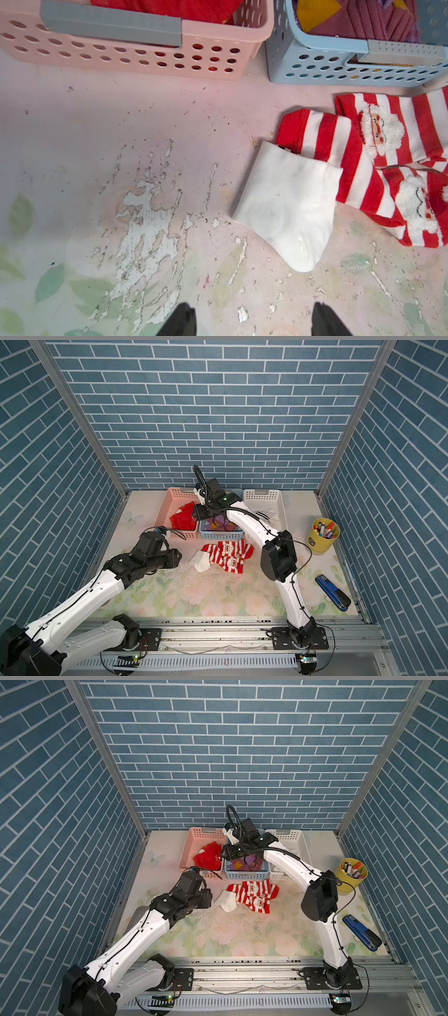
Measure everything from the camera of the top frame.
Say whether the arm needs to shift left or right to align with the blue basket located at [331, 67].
right
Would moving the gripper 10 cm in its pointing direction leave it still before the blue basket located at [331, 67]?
yes
